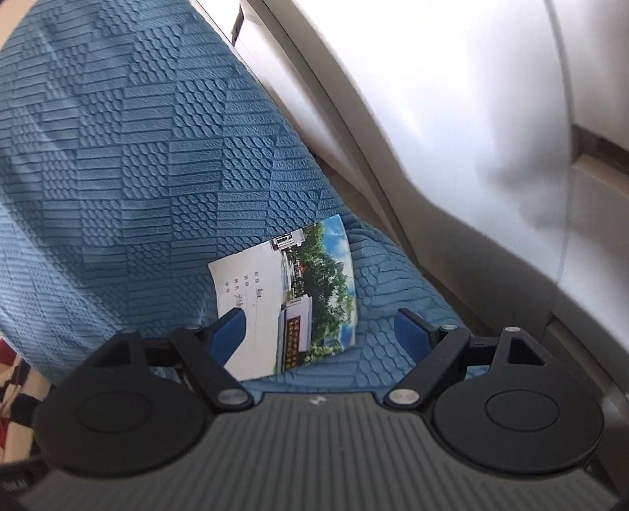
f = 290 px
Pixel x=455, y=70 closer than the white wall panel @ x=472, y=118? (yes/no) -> yes
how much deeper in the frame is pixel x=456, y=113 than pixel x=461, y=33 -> 82 millimetres
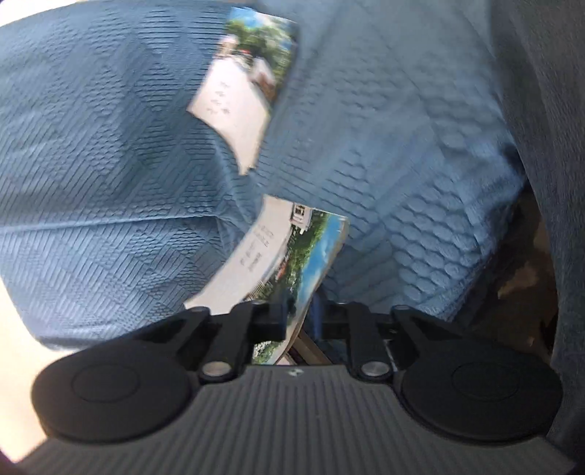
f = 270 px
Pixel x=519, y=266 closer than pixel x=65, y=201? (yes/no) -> yes
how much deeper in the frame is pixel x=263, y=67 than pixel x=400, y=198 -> 126 millimetres
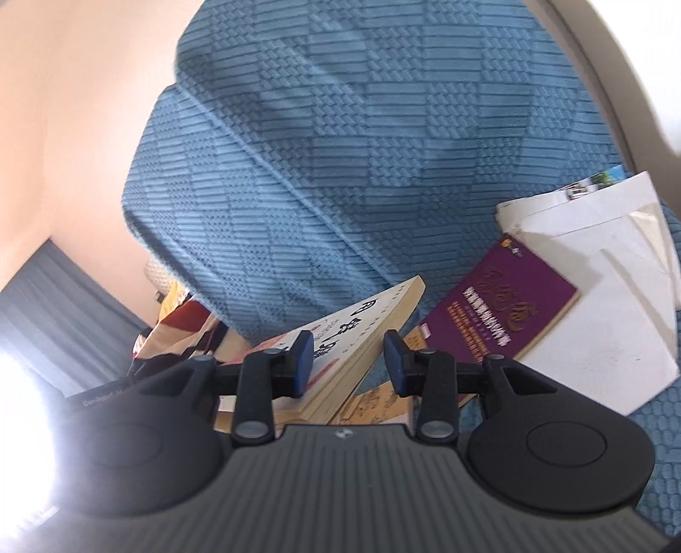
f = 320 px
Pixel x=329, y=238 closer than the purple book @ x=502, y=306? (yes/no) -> no
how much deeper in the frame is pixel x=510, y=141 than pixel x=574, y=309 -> 47 millimetres
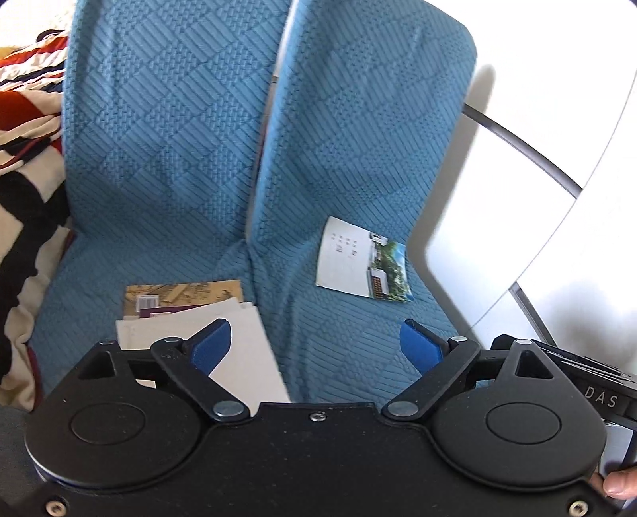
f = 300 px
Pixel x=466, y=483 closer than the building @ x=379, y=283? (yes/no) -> yes
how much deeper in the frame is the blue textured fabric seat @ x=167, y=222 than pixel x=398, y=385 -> 87 millimetres
